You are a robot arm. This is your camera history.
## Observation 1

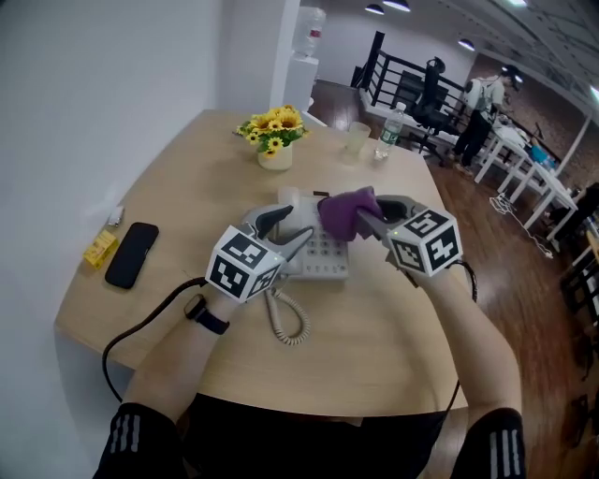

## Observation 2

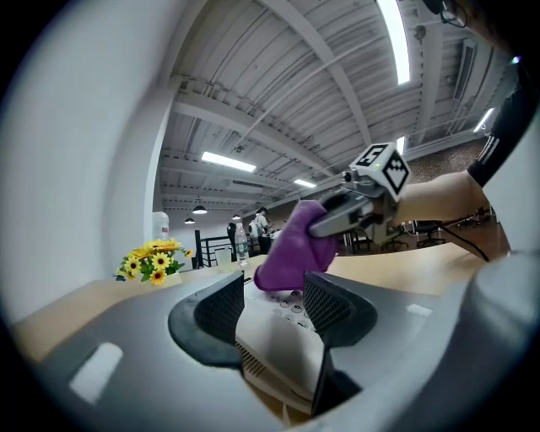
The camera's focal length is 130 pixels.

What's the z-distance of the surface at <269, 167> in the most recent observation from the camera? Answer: 13.8ft
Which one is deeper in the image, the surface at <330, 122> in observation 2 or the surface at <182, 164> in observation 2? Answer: the surface at <182, 164> in observation 2
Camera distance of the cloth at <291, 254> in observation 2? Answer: 0.6ft
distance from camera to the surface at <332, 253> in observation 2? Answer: 0.6ft
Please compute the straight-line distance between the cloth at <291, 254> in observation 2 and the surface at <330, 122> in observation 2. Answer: 11.2ft
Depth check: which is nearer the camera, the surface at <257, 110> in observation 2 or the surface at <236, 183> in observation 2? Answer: the surface at <257, 110> in observation 2
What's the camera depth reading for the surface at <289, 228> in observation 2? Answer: 0.6ft
